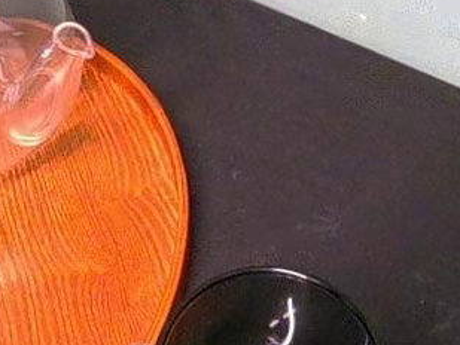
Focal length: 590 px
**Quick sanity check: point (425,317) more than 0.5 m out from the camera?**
nope

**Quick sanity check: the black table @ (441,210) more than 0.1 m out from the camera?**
yep

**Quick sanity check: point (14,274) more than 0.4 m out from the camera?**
nope

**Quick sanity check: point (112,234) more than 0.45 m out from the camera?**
nope

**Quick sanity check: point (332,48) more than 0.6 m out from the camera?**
nope

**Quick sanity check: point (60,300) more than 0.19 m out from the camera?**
yep

